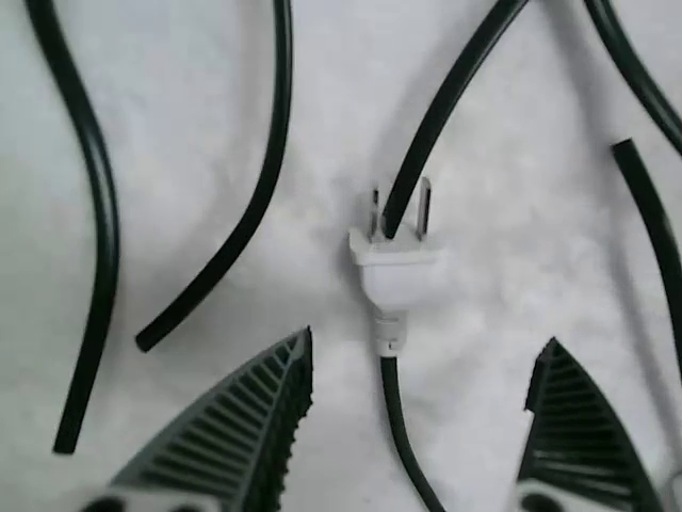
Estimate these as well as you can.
Next: the spot at (x=561, y=306) or the white two-prong plug at pixel (x=395, y=261), which is closer to the camera?

The white two-prong plug at pixel (x=395, y=261).

Which lies at a shorter distance from the camera: the spot at (x=190, y=255) or the spot at (x=607, y=330)?

The spot at (x=190, y=255).

What's the depth to the spot at (x=139, y=202)? Answer in cm.

12.0 centimeters.

